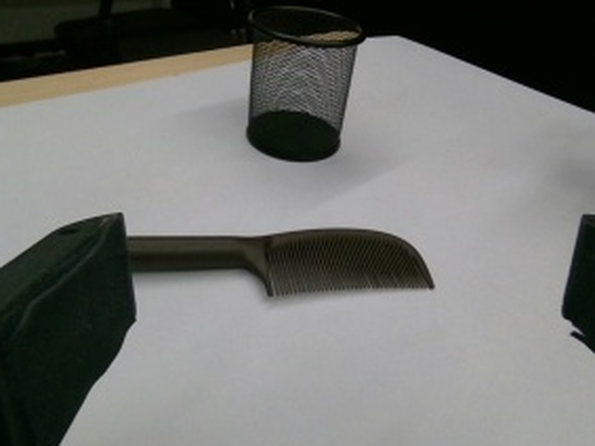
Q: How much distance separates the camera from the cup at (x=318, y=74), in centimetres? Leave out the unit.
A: 33.3
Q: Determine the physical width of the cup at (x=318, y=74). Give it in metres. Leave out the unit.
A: 0.077
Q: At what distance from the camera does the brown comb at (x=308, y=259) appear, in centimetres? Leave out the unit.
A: 27.8
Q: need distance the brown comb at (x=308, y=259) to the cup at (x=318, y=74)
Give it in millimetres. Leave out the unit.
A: 143
